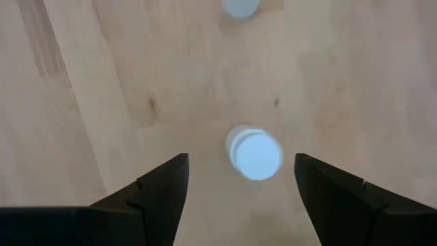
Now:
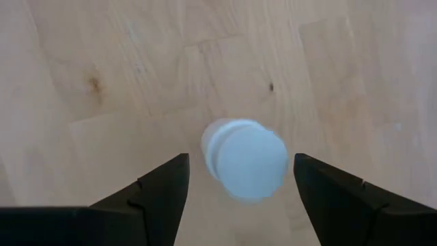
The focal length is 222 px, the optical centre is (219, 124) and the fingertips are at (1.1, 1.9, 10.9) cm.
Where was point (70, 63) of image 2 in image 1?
[136, 89]
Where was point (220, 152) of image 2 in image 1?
[237, 152]
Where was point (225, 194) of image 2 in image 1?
[242, 183]
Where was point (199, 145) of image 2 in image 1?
[223, 146]
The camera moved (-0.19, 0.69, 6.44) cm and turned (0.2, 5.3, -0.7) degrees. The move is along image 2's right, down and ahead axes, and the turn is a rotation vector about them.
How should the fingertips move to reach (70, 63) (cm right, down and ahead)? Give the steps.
Match in image 1: (136, 89)
Lens distortion: small
Without the rotation = (136, 89) rotated by (-0.2, -5.3, 0.7) degrees = (112, 87)
Parallax in x = 112 - 70 = 42 px
Pixels from centre = 112 - 219 = -107 px
Depth = (focal length × move right - pixels from centre × move ahead) / parallax = (222 × (-0.19) - (-107) × 6.44) / 42 = (-42.18 - (-689.08)) / 42 = 646.9 / 42 = 15.4 cm
Right of the camera ≈ -10.5 cm
Down from the camera ≈ -4.3 cm
From the fingertips = (right, down, depth) - fingertips = (-10.5, -4.3, 15.4) - (1.1, 1.9, 10.9) = (-11.6, -6.2, 4.5) cm
Would closing now pinch that exact spot? no
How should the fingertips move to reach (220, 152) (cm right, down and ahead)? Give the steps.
Match in image 1: (237, 152)
Lens distortion: small
Without the rotation = (237, 152) rotated by (-0.2, -5.3, 0.7) degrees = (216, 153)
Parallax in x = 216 - 220 = -4 px, too small to triangulate
Depth by eye ≈ 9.9 cm
Right of the camera = (x - centre x) × depth / focal length = (220 - 219) × 9.9 / 222 = 0.0 cm
Down from the camera = (y - centre y) × depth / focal length = (152 - 124) × 9.9 / 222 = 1.2 cm
From the fingertips = (right, down, depth) - fingertips = (0.0, 1.2, 9.9) - (1.1, 1.9, 10.9) = (-1.1, -0.7, -1.0) cm
Would closing now pinch that exact spot? yes
